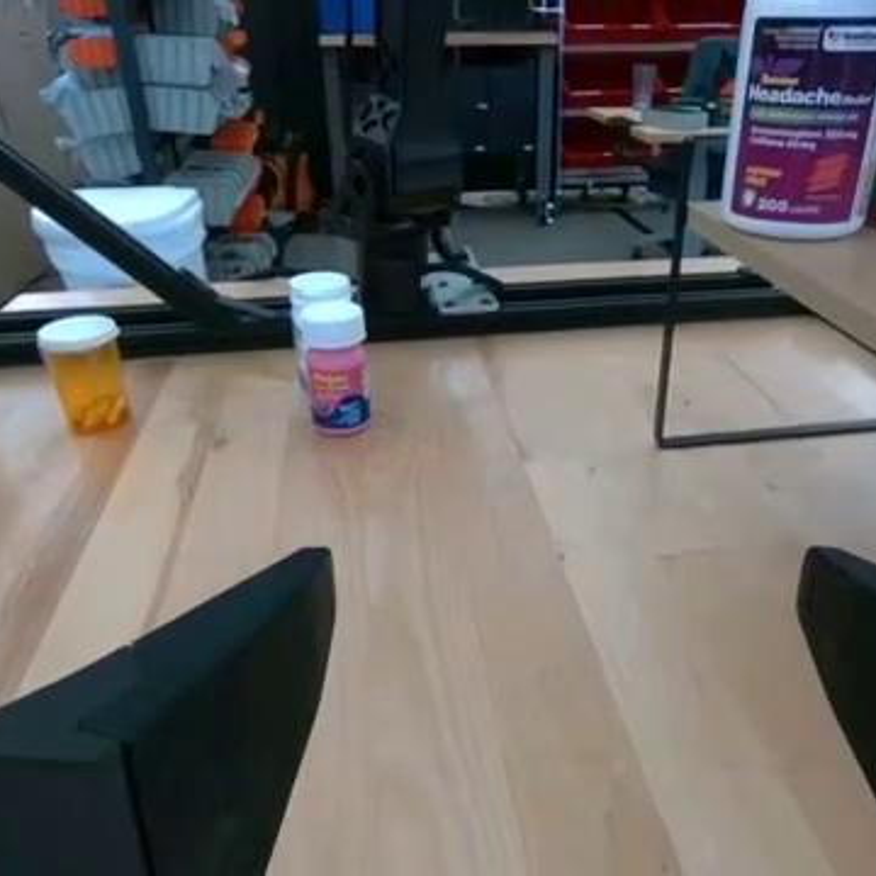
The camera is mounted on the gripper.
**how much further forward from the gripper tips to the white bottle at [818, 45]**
248 millimetres

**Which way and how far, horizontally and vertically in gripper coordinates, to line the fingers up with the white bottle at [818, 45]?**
right by 119 millimetres / up by 94 millimetres

